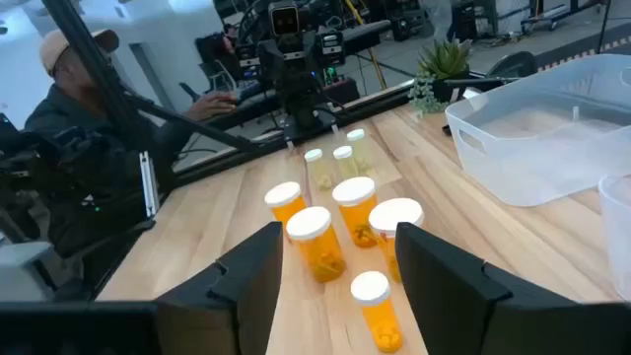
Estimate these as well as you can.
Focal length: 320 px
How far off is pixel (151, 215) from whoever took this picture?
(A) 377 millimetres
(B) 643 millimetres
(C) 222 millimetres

B

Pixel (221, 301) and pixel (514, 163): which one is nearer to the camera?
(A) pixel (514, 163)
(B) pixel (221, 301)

B

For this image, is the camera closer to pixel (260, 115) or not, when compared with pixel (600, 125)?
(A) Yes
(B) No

B

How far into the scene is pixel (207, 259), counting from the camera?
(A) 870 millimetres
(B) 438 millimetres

B

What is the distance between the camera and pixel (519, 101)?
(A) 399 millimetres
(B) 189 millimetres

A

